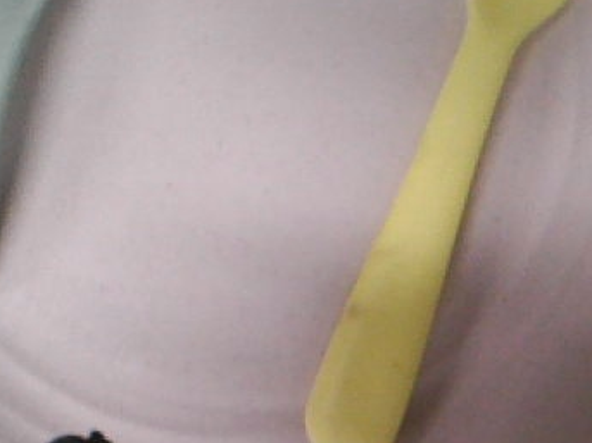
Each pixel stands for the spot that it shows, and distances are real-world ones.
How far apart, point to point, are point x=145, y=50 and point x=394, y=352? About 93 mm.
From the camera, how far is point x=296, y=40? About 207 mm.
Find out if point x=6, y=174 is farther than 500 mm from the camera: No.
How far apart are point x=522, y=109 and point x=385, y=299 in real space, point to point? About 58 mm.
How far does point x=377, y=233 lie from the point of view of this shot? About 204 mm.
